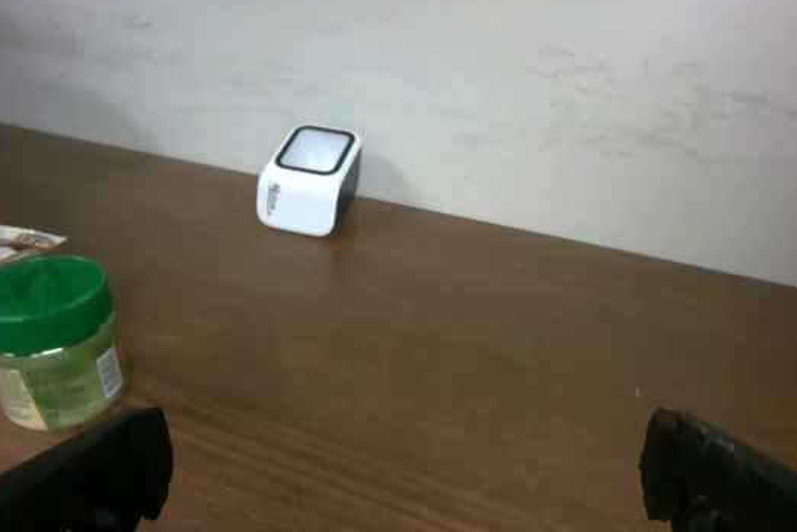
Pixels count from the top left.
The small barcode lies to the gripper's left.
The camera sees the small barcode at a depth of 0.295 m.
